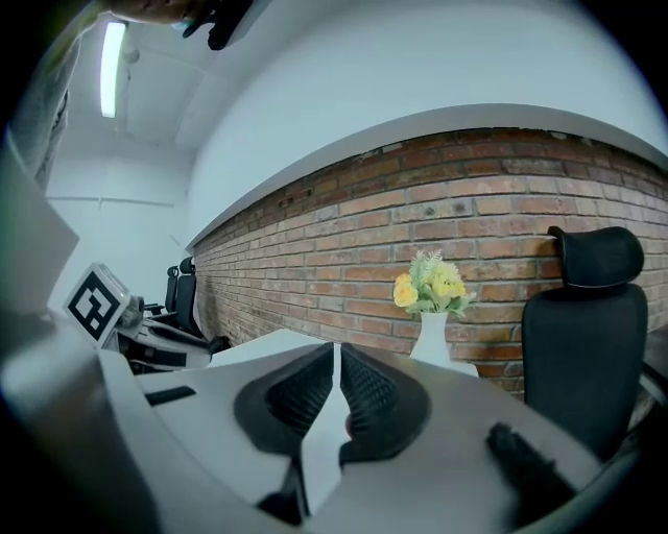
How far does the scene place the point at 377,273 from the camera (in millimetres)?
502

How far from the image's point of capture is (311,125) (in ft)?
1.48

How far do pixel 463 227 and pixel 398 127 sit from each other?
33.4cm

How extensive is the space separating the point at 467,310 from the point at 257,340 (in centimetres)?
78.8

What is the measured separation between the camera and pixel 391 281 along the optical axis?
1.567 ft

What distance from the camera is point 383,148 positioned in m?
0.47

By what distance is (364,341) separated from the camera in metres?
0.53

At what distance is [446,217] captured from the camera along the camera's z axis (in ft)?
1.26

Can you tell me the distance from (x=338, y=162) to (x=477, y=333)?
756 millimetres

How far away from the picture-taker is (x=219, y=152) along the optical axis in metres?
1.04

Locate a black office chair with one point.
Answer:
(585, 314)

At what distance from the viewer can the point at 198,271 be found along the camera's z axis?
1812 millimetres

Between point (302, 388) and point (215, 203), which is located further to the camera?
point (215, 203)

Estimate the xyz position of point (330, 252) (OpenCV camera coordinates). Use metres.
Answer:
(-0.020, -0.053, 0.598)

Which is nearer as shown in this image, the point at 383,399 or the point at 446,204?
the point at 383,399

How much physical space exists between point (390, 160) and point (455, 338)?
1.968 feet

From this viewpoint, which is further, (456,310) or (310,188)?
(310,188)

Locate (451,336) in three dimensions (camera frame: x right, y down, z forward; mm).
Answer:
(341, 205, 383)
